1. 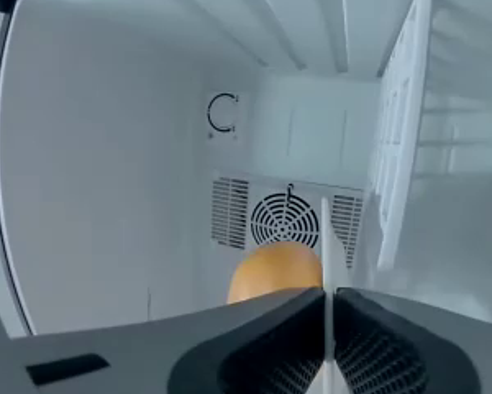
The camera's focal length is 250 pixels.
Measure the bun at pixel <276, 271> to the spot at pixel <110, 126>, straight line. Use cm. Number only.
18.4
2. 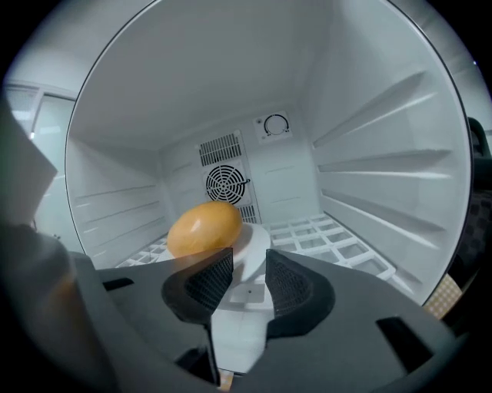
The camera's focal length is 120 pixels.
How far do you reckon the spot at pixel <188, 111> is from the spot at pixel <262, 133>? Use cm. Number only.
13.7
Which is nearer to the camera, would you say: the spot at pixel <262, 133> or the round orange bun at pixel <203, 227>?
round orange bun at pixel <203, 227>
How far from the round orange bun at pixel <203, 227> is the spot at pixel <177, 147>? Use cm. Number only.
22.2
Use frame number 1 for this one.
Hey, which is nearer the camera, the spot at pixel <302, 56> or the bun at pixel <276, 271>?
bun at pixel <276, 271>
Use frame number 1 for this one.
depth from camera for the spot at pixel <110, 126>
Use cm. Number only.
21.5
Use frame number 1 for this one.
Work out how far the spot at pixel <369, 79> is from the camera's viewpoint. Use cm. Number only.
21.0
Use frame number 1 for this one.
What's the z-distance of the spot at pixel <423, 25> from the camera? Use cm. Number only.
6.4
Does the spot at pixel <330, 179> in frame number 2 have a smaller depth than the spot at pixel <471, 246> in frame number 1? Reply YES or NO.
YES.
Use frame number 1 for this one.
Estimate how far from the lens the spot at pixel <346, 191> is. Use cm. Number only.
25.8
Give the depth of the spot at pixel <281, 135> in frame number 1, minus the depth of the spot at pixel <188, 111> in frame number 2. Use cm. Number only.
12.2
